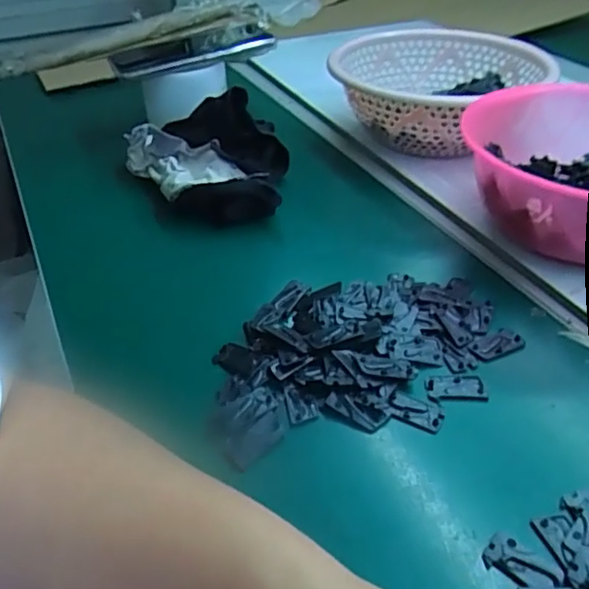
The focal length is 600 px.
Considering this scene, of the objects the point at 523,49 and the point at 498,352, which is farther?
the point at 523,49

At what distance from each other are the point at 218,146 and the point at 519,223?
0.859ft

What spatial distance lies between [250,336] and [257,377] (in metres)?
0.033

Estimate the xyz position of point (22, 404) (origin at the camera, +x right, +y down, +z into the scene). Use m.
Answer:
(-0.122, 0.049, 0.269)

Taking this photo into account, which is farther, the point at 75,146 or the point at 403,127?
the point at 75,146

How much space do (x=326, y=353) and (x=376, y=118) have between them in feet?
0.829

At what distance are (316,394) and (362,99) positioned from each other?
0.284 m

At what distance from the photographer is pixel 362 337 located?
0.372 m

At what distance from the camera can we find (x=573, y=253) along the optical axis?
398 mm

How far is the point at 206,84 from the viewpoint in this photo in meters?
0.617

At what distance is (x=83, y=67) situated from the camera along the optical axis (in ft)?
2.680

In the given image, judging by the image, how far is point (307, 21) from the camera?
91.2 centimetres

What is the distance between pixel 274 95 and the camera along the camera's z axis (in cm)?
70.5

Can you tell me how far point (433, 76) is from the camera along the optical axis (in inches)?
25.04

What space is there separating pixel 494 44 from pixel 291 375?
0.427 meters

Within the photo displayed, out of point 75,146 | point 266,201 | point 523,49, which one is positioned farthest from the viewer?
point 75,146

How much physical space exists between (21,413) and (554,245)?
335 millimetres

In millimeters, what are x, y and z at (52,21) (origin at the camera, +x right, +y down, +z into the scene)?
(-395, -446, 981)

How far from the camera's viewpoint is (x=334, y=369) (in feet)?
1.163

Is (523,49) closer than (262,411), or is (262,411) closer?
(262,411)

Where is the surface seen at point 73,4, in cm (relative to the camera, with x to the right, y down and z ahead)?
(-36.5, -48.0, 99.3)

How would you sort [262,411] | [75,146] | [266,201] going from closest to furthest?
[262,411]
[266,201]
[75,146]

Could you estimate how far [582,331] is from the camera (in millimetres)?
386
